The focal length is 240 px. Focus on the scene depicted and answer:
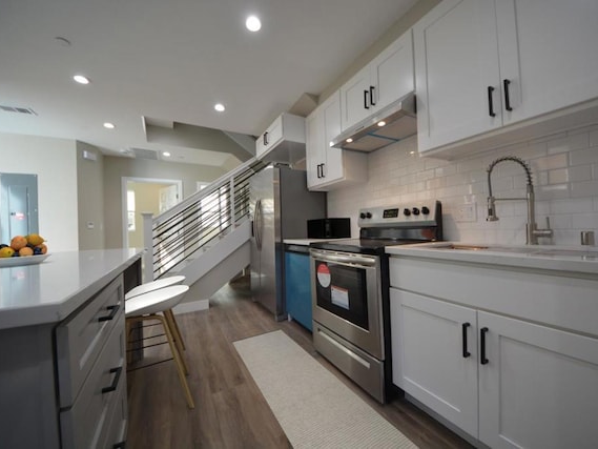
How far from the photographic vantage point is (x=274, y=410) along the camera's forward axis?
1.42 metres

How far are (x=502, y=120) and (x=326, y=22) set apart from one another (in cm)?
148

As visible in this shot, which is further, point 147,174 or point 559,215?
point 147,174

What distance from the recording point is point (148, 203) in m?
7.67

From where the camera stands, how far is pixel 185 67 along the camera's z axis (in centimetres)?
235

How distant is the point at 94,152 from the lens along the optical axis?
4.50 metres

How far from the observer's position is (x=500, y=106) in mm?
1205

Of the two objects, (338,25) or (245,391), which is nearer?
(245,391)

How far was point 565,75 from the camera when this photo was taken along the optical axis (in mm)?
1005

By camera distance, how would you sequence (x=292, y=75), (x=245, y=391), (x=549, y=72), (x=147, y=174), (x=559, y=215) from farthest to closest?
1. (x=147, y=174)
2. (x=292, y=75)
3. (x=245, y=391)
4. (x=559, y=215)
5. (x=549, y=72)

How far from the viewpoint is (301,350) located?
208cm

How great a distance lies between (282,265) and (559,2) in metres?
2.65

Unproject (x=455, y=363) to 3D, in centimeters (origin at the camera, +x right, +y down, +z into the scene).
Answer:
(75, 66, 113)

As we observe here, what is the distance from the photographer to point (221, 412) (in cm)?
142

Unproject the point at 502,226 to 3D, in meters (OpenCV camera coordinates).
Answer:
(1.27, 0.01, 1.47)

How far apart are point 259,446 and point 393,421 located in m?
0.72

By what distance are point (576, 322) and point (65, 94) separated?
14.6 ft

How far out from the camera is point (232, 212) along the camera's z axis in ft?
12.1

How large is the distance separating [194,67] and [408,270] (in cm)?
260

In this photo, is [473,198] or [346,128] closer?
[473,198]

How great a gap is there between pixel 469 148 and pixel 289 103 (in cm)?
222

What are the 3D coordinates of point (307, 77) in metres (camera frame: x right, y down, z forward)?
(0.09, -1.55, 2.55)

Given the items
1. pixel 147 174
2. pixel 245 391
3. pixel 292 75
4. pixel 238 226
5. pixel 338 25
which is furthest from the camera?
pixel 147 174
